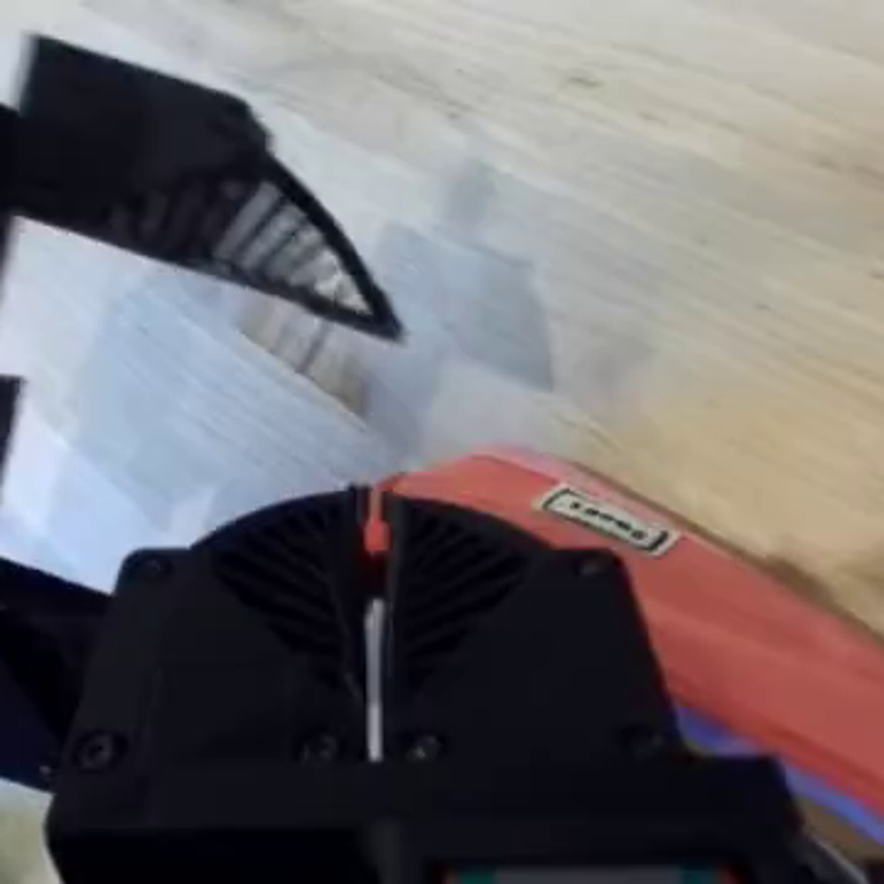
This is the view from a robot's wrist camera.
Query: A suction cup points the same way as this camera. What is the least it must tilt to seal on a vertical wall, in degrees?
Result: 64°
